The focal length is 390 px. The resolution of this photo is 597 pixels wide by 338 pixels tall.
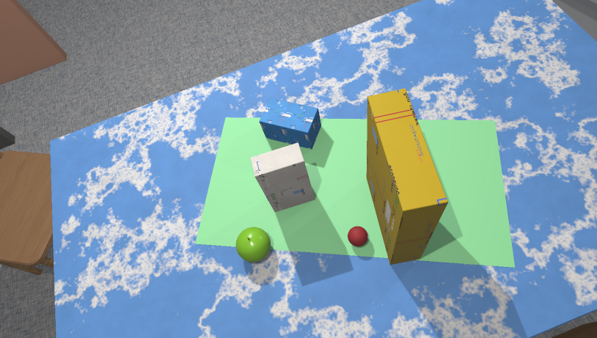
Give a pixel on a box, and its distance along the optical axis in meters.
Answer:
(283,177), 0.714 meters

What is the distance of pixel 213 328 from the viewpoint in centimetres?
74.8

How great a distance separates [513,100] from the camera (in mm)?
879

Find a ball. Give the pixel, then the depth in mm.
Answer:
(357, 236), 748 mm

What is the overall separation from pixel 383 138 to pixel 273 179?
0.24 meters

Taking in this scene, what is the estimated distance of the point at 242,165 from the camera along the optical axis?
35.69 inches

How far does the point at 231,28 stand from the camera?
2.44 m

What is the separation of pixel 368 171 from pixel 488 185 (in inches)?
9.97

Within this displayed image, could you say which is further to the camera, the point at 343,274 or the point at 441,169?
the point at 441,169

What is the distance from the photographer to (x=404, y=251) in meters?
0.68

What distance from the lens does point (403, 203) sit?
50.4 cm

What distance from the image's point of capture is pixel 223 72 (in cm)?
227.3

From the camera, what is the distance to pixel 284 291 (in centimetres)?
76.0

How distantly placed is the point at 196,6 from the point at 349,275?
93.66 inches

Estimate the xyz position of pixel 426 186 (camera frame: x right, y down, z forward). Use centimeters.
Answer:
(16.9, 2.3, 51.0)

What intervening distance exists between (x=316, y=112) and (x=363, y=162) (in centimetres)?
15.2

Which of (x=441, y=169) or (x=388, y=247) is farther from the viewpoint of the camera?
(x=441, y=169)

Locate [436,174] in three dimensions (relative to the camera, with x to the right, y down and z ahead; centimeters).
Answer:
(18.4, 0.7, 51.6)
